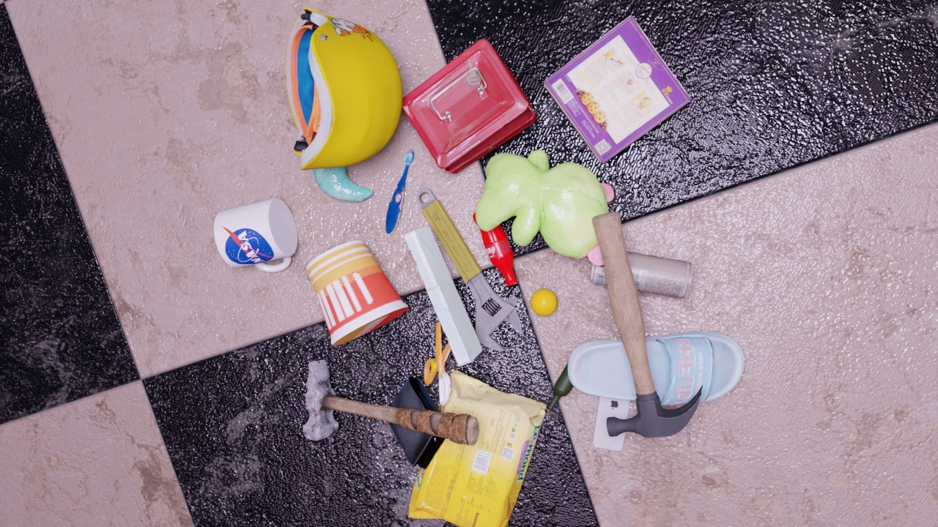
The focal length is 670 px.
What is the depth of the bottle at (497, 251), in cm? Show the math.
Edges: (491, 230), (513, 285)
Real size ≈ 8.9 cm
Size in the image = √((513 − 491)² + (285 − 230)²) = 59 px
Depth = focal length × real size / size in the image = 670 × 8.9 / 59 = 101.1 cm
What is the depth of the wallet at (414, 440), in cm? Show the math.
Edges: (411, 376), (425, 467)
Real size ≈ 13.9 cm
Size in the image = √((425 − 411)² + (467 − 376)²) = 92 px
Depth = focal length × real size / size in the image = 670 × 13.9 / 92 = 101.2 cm
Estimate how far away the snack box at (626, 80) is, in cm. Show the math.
Edges: (572, 124), (662, 59)
Real size ≈ 15.6 cm
Size in the image = √((662 − 572)² + (124 − 59)²) = 111 px
Depth = focal length × real size / size in the image = 670 × 15.6 / 111 = 94.2 cm
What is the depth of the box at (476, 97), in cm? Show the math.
Edges: (420, 137), (514, 77)
Real size ≈ 15.9 cm
Size in the image = √((514 − 420)² + (137 − 77)²) = 112 px
Depth = focal length × real size / size in the image = 670 × 15.9 / 112 = 95.1 cm
